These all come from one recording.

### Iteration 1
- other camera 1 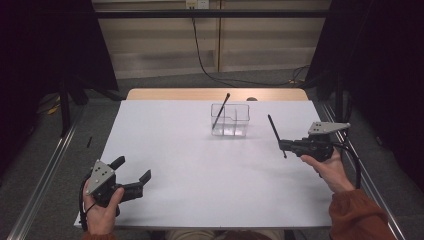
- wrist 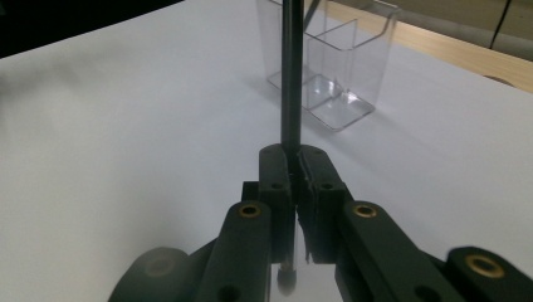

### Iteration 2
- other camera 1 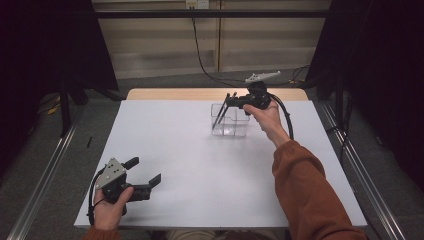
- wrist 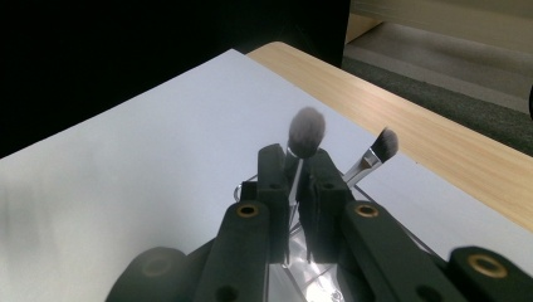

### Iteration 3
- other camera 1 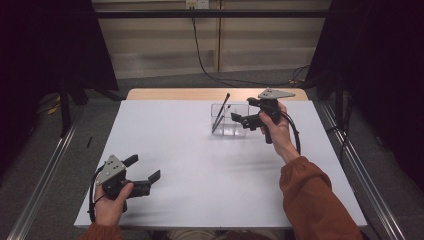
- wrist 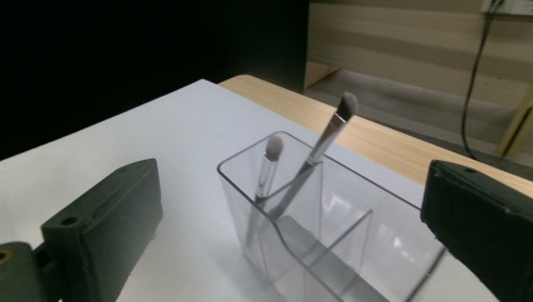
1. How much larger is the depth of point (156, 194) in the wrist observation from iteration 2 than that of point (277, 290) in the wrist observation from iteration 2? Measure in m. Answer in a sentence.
Subtracting the depth of point (277, 290) in the wrist observation from iteration 2 from that of point (156, 194) in the wrist observation from iteration 2 gives 0.090 metres.
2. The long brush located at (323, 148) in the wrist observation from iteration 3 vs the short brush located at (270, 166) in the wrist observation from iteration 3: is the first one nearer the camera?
no
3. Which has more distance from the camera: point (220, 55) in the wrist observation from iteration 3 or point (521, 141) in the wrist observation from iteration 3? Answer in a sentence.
Between point (521, 141) in the wrist observation from iteration 3 and point (220, 55) in the wrist observation from iteration 3, the one lying at greater depth is point (521, 141) in the wrist observation from iteration 3.
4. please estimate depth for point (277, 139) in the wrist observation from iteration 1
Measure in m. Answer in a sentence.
Looking through the camera, point (277, 139) in the wrist observation from iteration 1 is about 0.269 metres away.
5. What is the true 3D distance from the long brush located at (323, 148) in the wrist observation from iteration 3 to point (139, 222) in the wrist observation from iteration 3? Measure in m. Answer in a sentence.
The Euclidean distance from the long brush located at (323, 148) in the wrist observation from iteration 3 to point (139, 222) in the wrist observation from iteration 3 measures 0.123 metres.
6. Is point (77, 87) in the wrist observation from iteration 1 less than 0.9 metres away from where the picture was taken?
yes
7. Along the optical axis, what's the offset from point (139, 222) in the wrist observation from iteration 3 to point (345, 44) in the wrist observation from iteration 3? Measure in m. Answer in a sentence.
The camera's distance to point (345, 44) in the wrist observation from iteration 3 is greater than its distance to point (139, 222) in the wrist observation from iteration 3 by 1.370 metres.
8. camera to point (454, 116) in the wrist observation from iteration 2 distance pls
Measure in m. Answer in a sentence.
The camera sees point (454, 116) in the wrist observation from iteration 2 at a depth of 1.198 metres.
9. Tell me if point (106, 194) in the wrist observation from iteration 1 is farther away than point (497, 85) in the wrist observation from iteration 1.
no
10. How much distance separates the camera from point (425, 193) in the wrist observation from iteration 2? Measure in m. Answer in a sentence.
Point (425, 193) in the wrist observation from iteration 2 lies at roughly 0.253 metres from the camera.
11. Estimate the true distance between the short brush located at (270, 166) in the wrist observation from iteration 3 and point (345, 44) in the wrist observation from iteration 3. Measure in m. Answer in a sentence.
The vector from the short brush located at (270, 166) in the wrist observation from iteration 3 to point (345, 44) in the wrist observation from iteration 3 has a length of 1.490 metres.
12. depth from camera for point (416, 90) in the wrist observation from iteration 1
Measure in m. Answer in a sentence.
Along the camera's viewing axis, point (416, 90) in the wrist observation from iteration 1 is 0.297 metres out.
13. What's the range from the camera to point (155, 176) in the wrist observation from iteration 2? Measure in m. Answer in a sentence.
The camera sees point (155, 176) in the wrist observation from iteration 2 at a depth of 0.330 metres.
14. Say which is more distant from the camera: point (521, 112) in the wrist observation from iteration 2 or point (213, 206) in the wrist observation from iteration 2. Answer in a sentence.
Comparing point (213, 206) in the wrist observation from iteration 2 and point (521, 112) in the wrist observation from iteration 2, the more distant object is point (521, 112) in the wrist observation from iteration 2.
